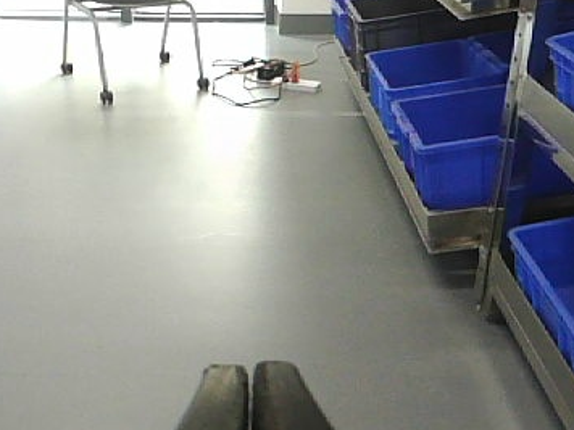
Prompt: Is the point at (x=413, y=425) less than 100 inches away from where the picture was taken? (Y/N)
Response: Y

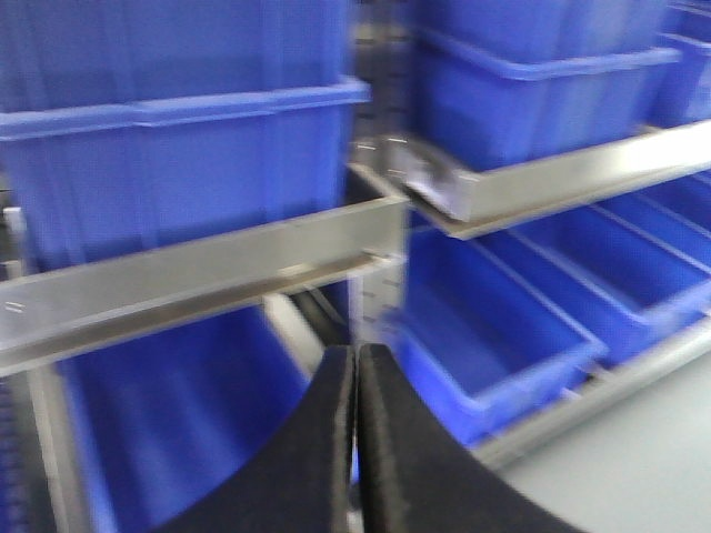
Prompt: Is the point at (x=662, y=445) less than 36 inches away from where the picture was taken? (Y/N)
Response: N

